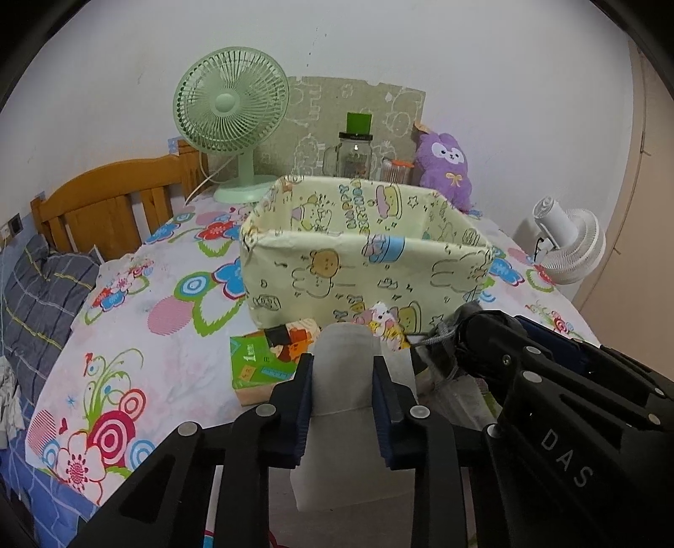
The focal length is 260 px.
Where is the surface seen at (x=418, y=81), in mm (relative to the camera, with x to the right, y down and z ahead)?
(201, -542, 470)

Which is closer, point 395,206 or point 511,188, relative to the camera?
point 395,206

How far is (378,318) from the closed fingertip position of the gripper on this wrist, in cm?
7.0

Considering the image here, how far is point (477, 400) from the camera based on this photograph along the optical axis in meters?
0.166

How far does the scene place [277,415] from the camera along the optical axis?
73mm

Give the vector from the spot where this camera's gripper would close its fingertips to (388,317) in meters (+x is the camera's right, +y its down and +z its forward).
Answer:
(0.036, -0.018, 0.058)

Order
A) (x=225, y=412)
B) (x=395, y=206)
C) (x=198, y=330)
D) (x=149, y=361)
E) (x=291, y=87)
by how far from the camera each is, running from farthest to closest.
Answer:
1. (x=291, y=87)
2. (x=395, y=206)
3. (x=198, y=330)
4. (x=149, y=361)
5. (x=225, y=412)

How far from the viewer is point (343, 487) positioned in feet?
0.307

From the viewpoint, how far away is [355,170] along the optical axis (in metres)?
0.497

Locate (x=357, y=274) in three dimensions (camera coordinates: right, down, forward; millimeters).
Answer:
(13, -14, 183)

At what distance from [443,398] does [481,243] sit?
128 millimetres

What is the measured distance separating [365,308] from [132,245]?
0.864 meters

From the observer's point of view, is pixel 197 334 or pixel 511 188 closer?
pixel 197 334

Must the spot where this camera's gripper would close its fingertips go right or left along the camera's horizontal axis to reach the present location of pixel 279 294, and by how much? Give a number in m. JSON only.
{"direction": "left", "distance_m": 0.045}

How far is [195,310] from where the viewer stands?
0.239 meters

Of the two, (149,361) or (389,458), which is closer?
(389,458)

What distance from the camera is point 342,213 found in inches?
11.90

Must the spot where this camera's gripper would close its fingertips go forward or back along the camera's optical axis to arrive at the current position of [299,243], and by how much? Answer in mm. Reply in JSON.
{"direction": "forward", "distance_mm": 34}

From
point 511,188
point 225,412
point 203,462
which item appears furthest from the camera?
point 511,188

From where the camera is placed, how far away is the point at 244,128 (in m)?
0.360

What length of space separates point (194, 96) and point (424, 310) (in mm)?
486

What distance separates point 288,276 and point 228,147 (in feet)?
1.213

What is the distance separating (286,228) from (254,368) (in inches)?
6.71

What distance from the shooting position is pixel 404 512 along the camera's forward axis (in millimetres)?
115

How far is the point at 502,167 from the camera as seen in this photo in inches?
24.27

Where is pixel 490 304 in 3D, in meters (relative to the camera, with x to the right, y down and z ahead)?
(0.183, 0.013, 0.277)

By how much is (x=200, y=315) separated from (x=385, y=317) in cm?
17.9
